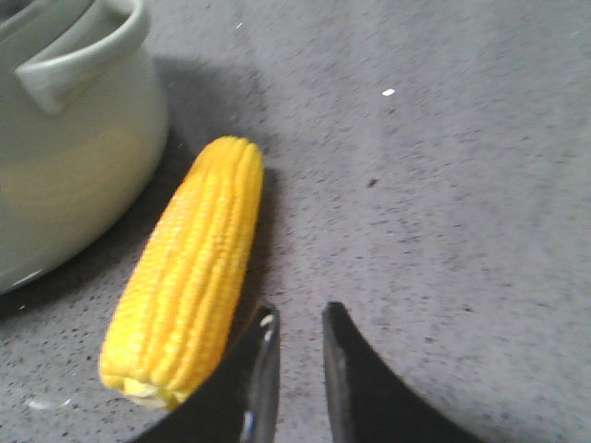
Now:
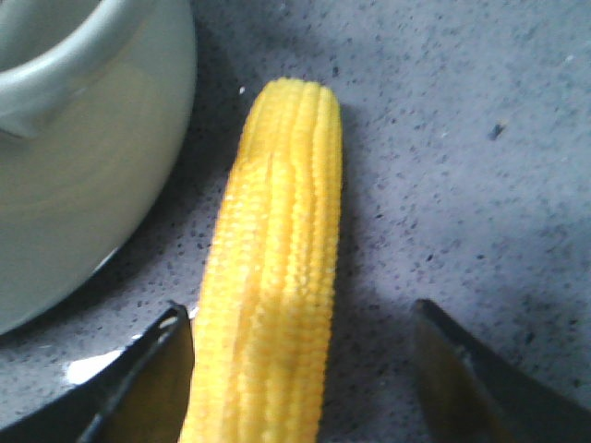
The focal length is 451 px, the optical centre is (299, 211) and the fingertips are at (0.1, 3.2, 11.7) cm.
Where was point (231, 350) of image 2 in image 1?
[157, 276]
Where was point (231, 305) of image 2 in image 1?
[162, 250]
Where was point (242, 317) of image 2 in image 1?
[169, 256]
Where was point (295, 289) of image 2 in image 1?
[211, 243]
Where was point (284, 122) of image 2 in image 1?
[220, 154]
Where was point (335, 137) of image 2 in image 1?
[256, 170]
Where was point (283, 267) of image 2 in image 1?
[205, 229]
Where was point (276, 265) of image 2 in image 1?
[200, 227]
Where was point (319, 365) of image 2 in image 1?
[226, 304]
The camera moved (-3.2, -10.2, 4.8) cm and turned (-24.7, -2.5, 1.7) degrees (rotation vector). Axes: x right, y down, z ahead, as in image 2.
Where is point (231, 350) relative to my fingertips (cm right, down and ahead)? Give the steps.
Match in image 1: (157, 276)
Lens distortion: small
Corrected for the turn = (157, 276) rotated by (24.7, 2.5, -1.7) degrees = (174, 82)
Parallax in y = 82 − 350 = -268 px
Pixels from centre = 82 − 211 = -129 px
Depth = (focal length × move down − pixels from centre × move ahead) / parallax = (451 × (-10.2) − (-129) × 4.8) / (-268) = (-4600.2 − (-619.2)) / (-268) = -3981 / (-268) = 14.9 cm
Right of the camera = (x − centre x) × depth / focal length = (231 − 299) × 14.9 / 451 = -2.2 cm
Down from the camera = (y − centre y) × depth / focal length = (350 − 211) × 14.9 / 451 = 4.6 cm
Offset = (right, down, depth) − fingertips = (-2.2, 4.6, 14.9) − (0.1, 3.2, 11.7) = (-2.3, 1.4, 3.2) cm
If I closed now, would that point be between the fingertips? no
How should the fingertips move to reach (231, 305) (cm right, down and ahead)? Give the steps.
Match in image 1: (162, 250)
Lens distortion: small
Corrected for the turn = (162, 250) rotated by (24.7, 2.5, -1.7) degrees = (175, 54)
Parallax in y = 54 − 305 = -251 px
Pixels from centre = 54 − 211 = -157 px
Depth = (focal length × move down − pixels from centre × move ahead) / parallax = (451 × (-10.2) − (-157) × 4.8) / (-251) = (-4600.2 − (-753.6)) / (-251) = -3846.6 / (-251) = 15.3 cm
Right of the camera = (x − centre x) × depth / focal length = (231 − 299) × 15.3 / 451 = -2.3 cm
Down from the camera = (y − centre y) × depth / focal length = (305 − 211) × 15.3 / 451 = 3.2 cm
Offset = (right, down, depth) − fingertips = (-2.3, 3.2, 15.3) − (0.1, 3.2, 11.7) = (-2.4, 0.0, 3.6) cm
If I closed now, would that point be between the fingertips? no
